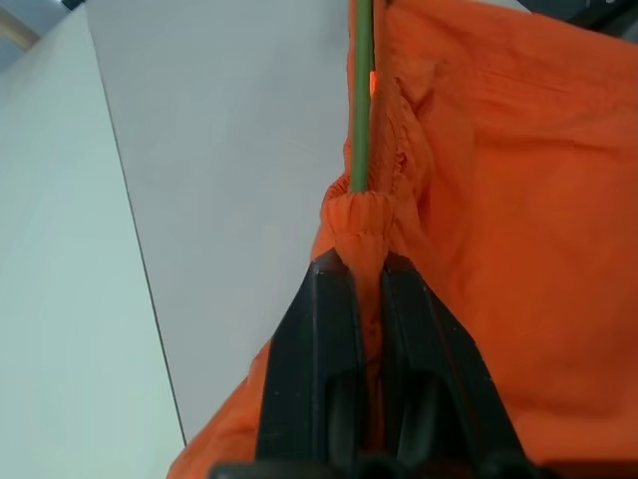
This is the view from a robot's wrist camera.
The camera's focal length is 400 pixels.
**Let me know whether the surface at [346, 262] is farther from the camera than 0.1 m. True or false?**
false

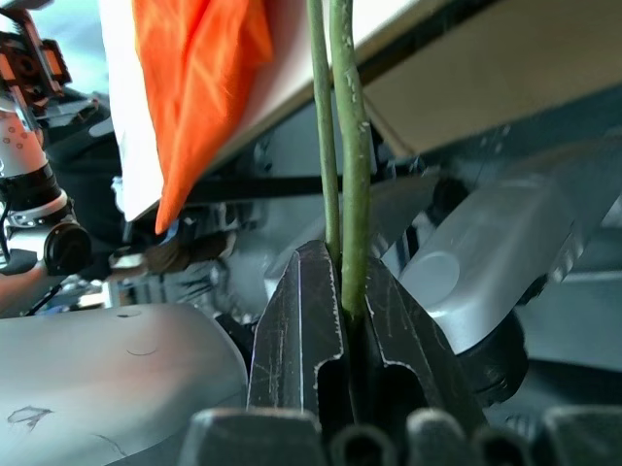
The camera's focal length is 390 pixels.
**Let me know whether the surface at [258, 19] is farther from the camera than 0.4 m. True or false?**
false

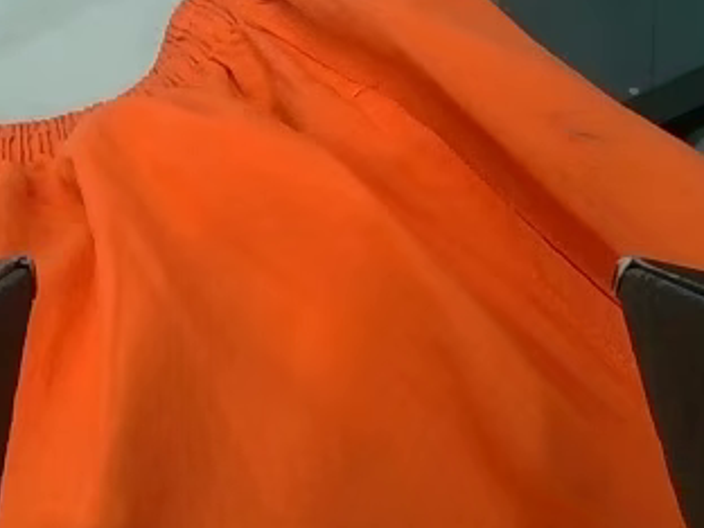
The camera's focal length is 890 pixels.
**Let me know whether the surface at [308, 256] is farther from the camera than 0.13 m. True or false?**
true

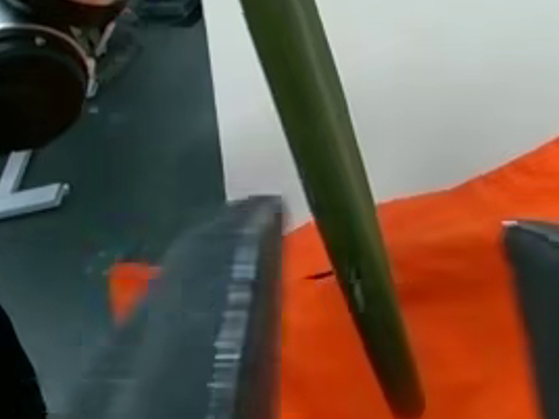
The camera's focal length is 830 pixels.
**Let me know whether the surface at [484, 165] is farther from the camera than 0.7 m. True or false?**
false

